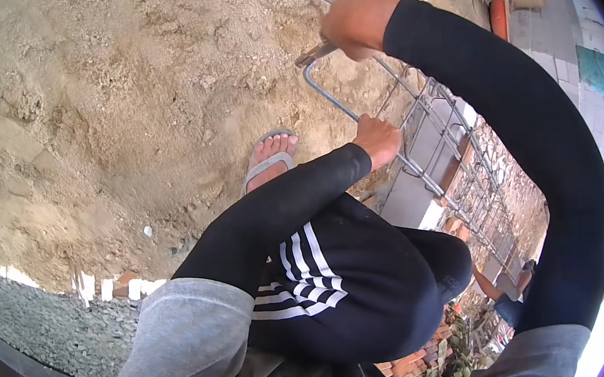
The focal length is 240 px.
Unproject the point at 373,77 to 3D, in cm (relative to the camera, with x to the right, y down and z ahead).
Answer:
(22.7, -34.2, 66.4)

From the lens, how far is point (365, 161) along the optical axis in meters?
0.36

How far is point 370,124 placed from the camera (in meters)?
0.42

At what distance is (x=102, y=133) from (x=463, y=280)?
0.68 meters

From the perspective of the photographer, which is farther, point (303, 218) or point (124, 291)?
point (124, 291)

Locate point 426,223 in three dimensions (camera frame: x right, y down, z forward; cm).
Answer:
(41.0, 11.1, 70.2)

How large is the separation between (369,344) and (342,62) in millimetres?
647

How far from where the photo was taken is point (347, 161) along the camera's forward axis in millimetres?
345

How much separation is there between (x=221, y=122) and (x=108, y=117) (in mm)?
250

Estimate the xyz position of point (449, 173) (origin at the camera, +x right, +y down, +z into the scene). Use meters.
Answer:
(0.465, -0.048, 0.647)

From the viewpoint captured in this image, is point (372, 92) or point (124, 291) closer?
point (124, 291)

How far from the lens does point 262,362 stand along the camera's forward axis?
20.3 centimetres

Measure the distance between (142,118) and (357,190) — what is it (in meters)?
0.66

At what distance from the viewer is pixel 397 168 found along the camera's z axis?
836 millimetres

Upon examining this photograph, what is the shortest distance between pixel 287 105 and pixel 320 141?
0.470 feet

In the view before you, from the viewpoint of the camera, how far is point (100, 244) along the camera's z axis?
0.38 m

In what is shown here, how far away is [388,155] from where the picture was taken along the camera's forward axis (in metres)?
0.39

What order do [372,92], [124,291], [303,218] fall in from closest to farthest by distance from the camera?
[303,218] < [124,291] < [372,92]

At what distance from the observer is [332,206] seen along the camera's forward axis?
0.36 metres

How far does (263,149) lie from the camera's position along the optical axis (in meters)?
0.57

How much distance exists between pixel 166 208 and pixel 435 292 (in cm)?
53.7

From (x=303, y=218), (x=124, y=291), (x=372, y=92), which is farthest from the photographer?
(x=372, y=92)
